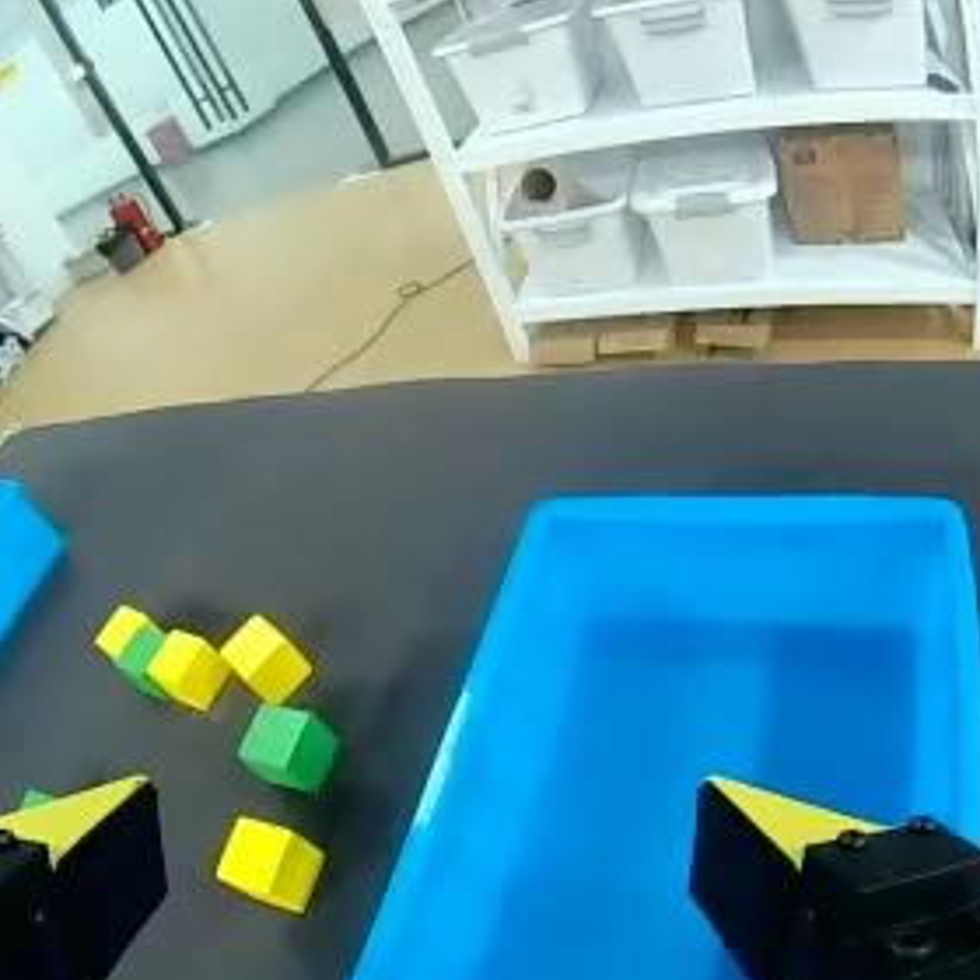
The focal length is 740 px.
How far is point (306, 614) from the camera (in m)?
0.414
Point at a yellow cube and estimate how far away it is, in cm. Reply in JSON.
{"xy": [271, 862], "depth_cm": 27.7}
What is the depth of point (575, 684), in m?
0.310
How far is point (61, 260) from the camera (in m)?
4.286
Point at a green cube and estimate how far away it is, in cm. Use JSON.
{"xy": [285, 747], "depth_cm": 31.8}
